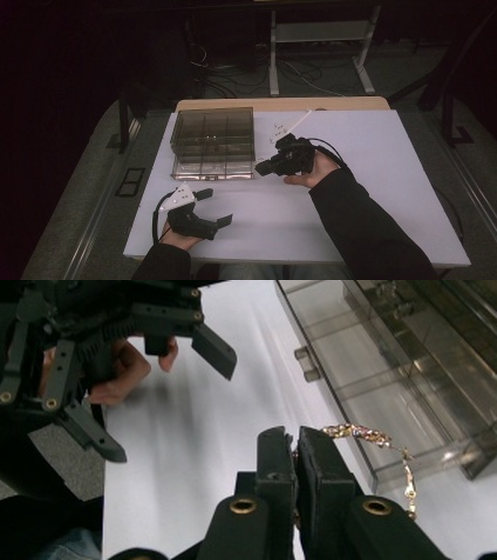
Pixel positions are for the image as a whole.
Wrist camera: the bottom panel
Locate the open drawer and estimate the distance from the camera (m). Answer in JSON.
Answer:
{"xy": [392, 377], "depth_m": 0.300}

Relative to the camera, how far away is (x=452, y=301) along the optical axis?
0.20 m

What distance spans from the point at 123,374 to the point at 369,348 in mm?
233

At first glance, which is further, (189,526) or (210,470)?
(210,470)

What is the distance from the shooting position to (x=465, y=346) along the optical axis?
0.19m

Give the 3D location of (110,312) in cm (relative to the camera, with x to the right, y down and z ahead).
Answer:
(-9.1, -7.2, 22.1)

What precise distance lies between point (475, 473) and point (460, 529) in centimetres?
4.2

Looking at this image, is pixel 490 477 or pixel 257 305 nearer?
pixel 490 477

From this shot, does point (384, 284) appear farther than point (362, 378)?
No

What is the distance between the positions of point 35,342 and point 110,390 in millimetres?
78

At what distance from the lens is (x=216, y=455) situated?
287 mm

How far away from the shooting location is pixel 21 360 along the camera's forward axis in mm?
194

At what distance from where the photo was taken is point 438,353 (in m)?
0.21

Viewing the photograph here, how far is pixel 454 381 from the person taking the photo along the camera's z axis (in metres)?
0.22

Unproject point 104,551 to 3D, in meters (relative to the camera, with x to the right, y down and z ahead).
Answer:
(-0.112, 0.104, 0.257)

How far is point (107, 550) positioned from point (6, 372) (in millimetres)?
148

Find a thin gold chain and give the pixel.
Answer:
(359,434)

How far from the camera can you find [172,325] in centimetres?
23.5

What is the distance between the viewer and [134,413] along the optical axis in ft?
1.07
